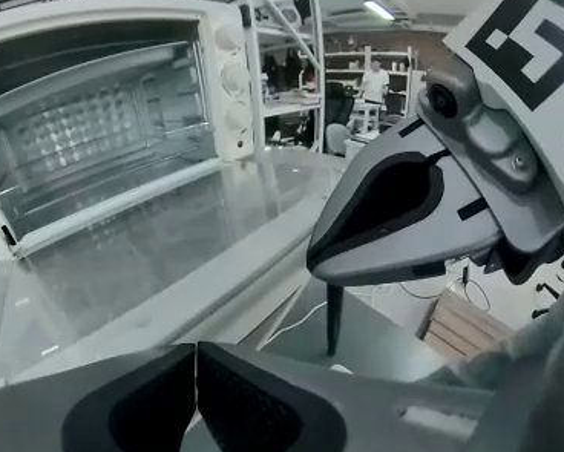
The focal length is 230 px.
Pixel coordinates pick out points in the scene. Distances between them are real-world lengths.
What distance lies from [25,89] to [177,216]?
23.3 centimetres

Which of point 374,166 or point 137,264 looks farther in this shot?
point 137,264

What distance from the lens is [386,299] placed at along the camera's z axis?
131.9cm

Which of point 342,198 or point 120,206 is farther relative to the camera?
point 120,206

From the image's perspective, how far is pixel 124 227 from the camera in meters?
0.23

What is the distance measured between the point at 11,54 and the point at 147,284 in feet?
0.96

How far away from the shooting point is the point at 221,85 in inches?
12.28

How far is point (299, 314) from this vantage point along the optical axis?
1.09 m

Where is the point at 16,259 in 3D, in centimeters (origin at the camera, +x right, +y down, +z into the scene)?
(-28.5, 4.0, 14.4)

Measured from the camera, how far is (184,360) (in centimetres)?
8.6

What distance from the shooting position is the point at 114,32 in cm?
18.0

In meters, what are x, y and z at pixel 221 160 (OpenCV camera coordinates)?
(-0.097, -0.112, 0.373)

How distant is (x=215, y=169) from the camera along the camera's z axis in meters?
0.36

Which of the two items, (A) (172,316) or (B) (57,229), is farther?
(B) (57,229)

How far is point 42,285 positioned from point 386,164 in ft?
0.99

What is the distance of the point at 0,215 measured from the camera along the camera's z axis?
0.400 feet

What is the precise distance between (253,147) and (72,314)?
0.39 metres
